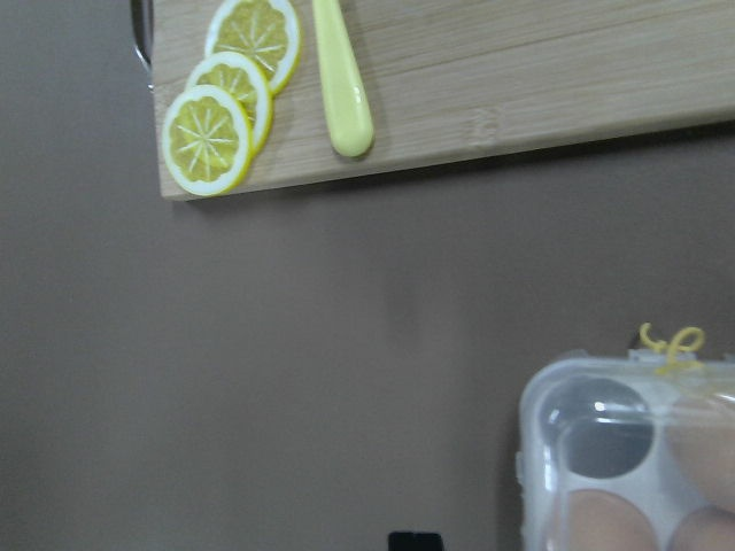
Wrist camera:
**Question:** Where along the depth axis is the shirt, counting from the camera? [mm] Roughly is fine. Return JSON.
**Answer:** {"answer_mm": null}

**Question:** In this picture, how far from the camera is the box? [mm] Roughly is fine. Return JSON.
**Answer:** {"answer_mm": 195}

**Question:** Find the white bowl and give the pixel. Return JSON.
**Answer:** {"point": null}

